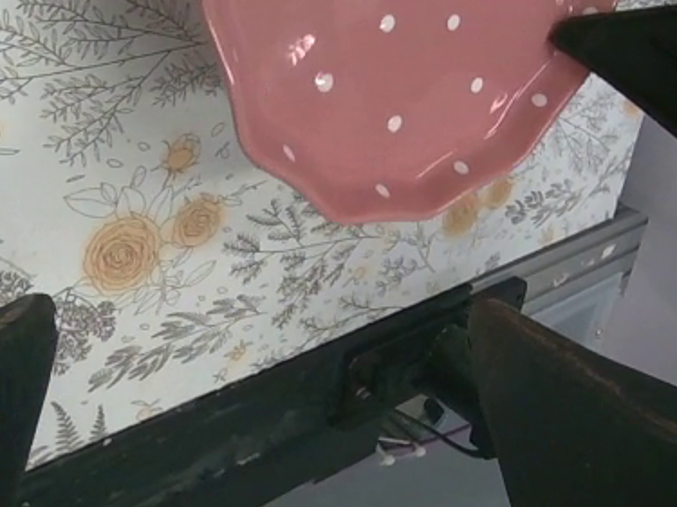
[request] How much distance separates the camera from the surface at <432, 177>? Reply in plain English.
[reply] Somewhere near 30.0 centimetres.
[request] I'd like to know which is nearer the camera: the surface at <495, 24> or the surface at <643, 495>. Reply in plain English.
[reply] Looks like the surface at <643, 495>.
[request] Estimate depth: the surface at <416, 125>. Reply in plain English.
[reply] It's roughly 28.8 centimetres from the lens.
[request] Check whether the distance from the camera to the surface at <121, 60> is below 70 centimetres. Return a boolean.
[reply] true
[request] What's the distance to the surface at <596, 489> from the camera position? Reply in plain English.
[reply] Roughly 9.8 centimetres.
